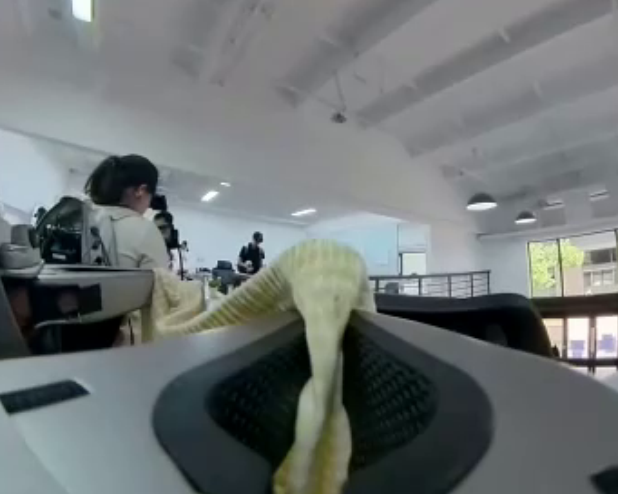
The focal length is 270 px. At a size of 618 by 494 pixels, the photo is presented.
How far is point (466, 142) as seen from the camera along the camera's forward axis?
446.7 centimetres

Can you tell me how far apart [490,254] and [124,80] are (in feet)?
30.298

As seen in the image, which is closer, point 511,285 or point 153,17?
point 153,17

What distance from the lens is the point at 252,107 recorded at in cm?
363.6

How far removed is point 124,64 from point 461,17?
13.952ft

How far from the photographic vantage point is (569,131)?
11.090 feet

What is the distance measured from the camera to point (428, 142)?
15.865 ft

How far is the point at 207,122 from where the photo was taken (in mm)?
3411

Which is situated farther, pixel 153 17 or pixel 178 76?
pixel 178 76

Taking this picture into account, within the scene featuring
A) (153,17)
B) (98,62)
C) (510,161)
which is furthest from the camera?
(510,161)

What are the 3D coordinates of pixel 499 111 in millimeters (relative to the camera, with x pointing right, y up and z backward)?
(3282, 2189, -3612)

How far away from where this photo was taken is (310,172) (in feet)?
14.076

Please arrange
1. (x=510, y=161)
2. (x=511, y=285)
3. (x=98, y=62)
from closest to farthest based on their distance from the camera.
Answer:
(x=98, y=62)
(x=510, y=161)
(x=511, y=285)

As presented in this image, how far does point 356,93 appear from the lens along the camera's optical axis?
12.251 ft

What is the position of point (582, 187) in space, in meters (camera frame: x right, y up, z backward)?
(6.176, 0.968, -4.374)

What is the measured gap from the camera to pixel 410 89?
3.504m

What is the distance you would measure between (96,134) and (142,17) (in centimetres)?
155.6

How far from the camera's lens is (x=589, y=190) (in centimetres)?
426.9

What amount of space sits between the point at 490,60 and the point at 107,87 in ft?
16.471

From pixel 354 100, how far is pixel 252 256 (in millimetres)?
3338

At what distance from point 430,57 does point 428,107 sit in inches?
47.80

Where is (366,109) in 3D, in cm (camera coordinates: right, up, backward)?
(98.9, 235.0, -421.0)

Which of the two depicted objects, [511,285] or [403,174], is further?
[511,285]
